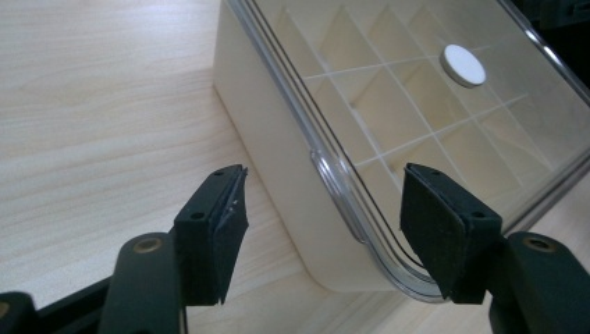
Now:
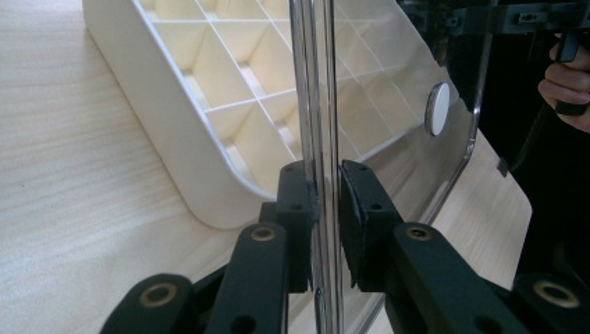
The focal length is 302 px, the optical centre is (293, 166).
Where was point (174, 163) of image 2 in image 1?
[295, 223]
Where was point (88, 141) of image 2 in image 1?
hidden
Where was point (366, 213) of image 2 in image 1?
on the gripper
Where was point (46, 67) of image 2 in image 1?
[183, 127]
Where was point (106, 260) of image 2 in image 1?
[234, 322]
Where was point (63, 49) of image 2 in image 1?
[195, 108]
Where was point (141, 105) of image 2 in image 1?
[263, 162]
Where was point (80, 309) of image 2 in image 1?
out of view
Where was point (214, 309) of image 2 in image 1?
on the gripper
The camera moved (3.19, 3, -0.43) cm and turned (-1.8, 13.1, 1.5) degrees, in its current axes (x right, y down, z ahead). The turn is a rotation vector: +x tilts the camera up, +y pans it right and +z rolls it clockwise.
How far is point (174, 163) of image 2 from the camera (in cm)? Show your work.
Match in image 1: (295, 223)
Lens distortion: small
With the camera's turn undone = (295, 223) rotated by (1.8, -13.1, -1.5) degrees = (226, 215)
Parallax in x = 226 - 174 = 52 px
Pixels from centre = 226 - 293 = -67 px
Depth = (focal length × move right - pixels from centre × move ahead) / parallax = (302 × 3.19 - (-67) × (-0.43)) / 52 = (963.38 - 28.81) / 52 = 934.57 / 52 = 18.0 cm
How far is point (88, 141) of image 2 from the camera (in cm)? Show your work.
Match in image 1: hidden, so can't triangulate
Depth ≈ 17.3 cm
